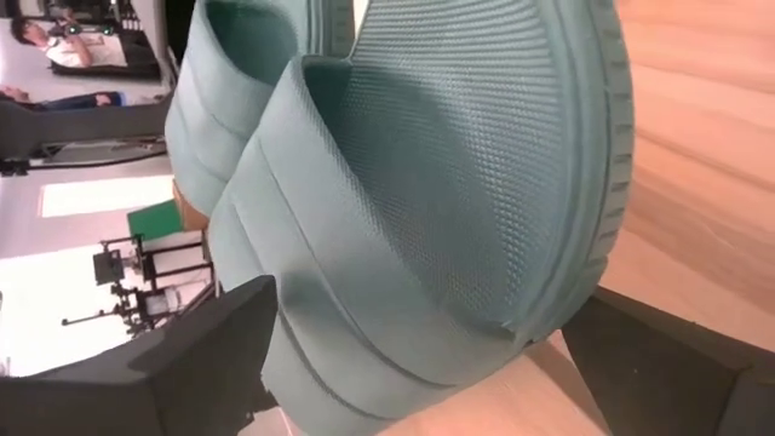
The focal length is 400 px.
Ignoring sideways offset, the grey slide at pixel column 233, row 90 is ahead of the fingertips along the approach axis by 6.4cm.
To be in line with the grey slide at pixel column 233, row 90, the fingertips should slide 6.8cm left.
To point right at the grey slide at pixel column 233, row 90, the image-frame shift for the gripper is up.
